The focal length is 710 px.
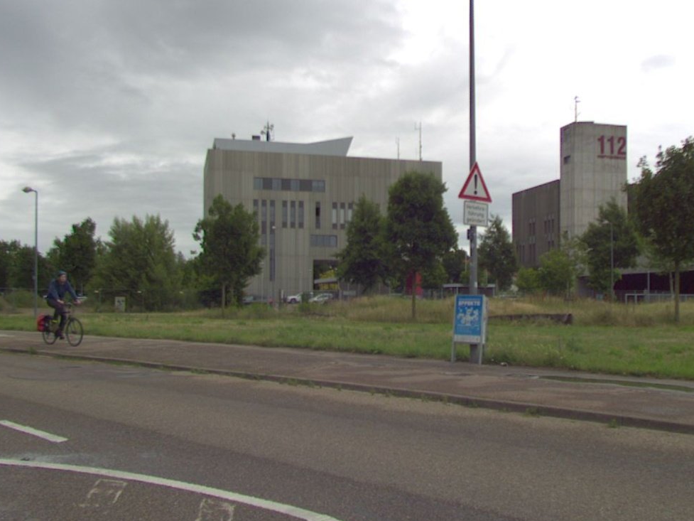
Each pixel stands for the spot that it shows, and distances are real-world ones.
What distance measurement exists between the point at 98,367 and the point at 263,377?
491 centimetres

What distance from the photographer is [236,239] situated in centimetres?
4056

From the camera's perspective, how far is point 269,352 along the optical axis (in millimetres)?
16587

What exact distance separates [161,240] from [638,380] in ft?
198

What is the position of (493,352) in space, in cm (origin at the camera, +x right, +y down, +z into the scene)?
(291, 177, 1394)

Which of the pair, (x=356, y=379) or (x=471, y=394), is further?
(x=356, y=379)

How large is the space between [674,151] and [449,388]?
1908 centimetres

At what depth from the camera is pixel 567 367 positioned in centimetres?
1202

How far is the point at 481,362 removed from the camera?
41.8 ft

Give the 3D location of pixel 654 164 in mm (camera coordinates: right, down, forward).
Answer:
(11355, -3438, 25915)

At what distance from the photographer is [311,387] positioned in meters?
10.6

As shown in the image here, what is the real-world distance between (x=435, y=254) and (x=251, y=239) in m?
14.0

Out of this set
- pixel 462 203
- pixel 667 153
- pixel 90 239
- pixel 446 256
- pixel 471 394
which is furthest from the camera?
pixel 90 239

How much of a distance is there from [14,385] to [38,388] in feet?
3.10

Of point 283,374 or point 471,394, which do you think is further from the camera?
point 283,374

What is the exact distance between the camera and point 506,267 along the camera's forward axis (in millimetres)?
57588

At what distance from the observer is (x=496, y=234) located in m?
57.6

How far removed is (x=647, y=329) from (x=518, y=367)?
13590 millimetres

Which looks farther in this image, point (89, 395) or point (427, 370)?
point (427, 370)

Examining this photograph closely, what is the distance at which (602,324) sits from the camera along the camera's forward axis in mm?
26348

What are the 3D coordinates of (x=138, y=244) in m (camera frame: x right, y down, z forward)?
(-18.85, -1.32, 64.99)

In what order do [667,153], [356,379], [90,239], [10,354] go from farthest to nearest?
[90,239] → [667,153] → [10,354] → [356,379]

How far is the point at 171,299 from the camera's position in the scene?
65511 millimetres
